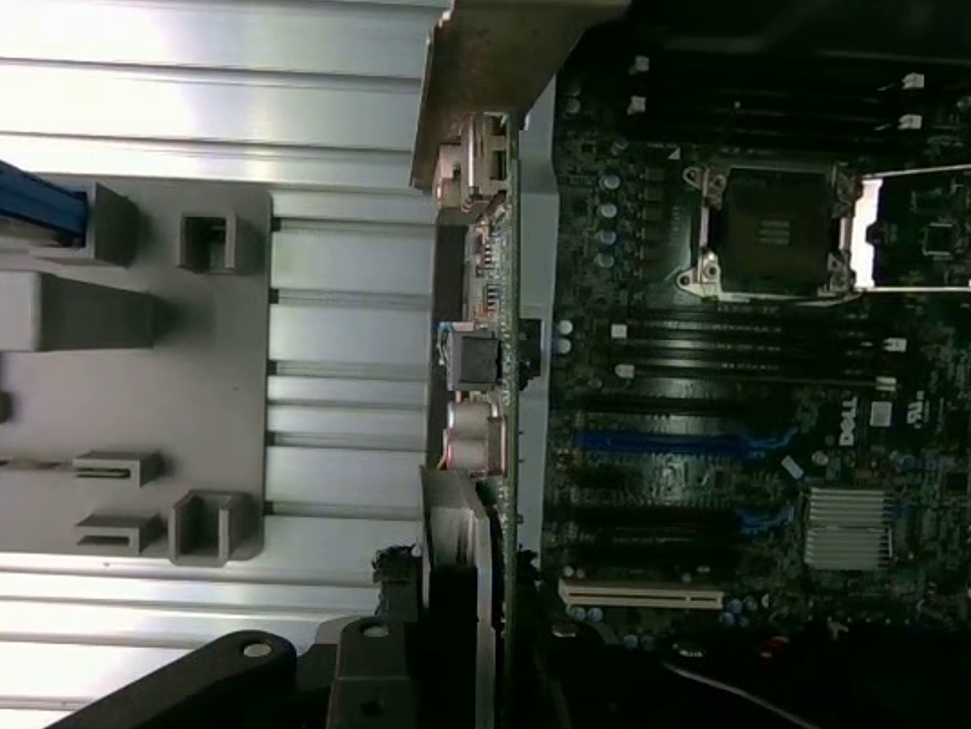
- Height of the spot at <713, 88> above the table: 1.7 centimetres
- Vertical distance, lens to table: 39.7 centimetres
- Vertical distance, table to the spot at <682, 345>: 1.6 centimetres
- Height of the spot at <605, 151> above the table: 1.7 centimetres
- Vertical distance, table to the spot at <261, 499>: 0.0 centimetres
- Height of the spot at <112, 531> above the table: 2.9 centimetres
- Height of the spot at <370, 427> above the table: 0.0 centimetres
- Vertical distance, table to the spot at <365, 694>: 31.1 centimetres
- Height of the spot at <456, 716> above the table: 28.0 centimetres
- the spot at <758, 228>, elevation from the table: 1.6 centimetres
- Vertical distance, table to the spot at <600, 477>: 1.5 centimetres
